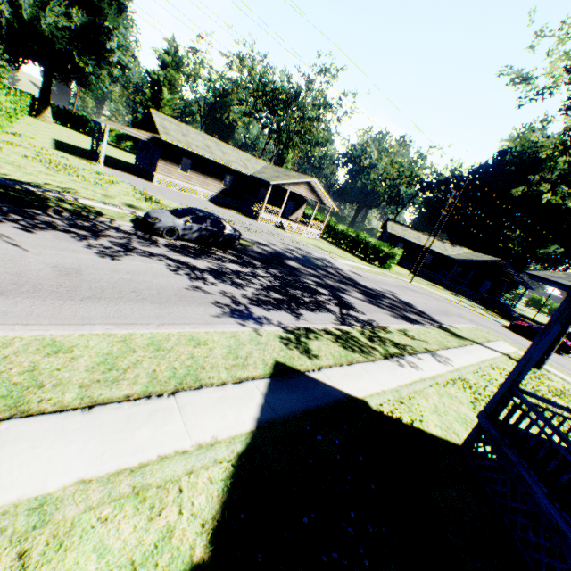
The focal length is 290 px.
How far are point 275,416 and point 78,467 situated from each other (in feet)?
10.4

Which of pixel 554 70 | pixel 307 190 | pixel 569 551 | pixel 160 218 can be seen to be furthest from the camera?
pixel 307 190

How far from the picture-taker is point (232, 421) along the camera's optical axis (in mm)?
5137

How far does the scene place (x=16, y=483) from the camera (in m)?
3.22

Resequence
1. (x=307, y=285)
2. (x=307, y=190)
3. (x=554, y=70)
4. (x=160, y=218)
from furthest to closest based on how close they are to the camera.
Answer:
(x=307, y=190) > (x=554, y=70) > (x=307, y=285) > (x=160, y=218)

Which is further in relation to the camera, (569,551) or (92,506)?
(569,551)

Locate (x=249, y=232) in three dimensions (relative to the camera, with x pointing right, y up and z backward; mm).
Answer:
(-3039, 4465, -24016)

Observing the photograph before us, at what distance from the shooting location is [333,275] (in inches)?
814

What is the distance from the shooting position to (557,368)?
19.5 m

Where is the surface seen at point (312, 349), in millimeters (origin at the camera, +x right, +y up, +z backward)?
(840, -1969, -8812)

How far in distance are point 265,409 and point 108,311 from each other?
4.46 metres

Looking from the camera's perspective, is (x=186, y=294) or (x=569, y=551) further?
(x=186, y=294)

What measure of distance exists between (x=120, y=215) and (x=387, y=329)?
14177 millimetres

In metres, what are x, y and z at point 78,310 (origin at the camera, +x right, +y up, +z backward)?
(-4.73, -0.58, -6.51)

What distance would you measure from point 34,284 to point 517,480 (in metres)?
11.2

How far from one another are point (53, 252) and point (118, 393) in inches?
247

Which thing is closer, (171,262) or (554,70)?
(171,262)

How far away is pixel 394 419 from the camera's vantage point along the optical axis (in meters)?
7.17

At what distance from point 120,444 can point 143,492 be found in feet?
2.43

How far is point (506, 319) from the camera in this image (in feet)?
115

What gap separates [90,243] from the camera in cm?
1011

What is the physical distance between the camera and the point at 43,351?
498 cm

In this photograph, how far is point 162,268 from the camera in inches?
409
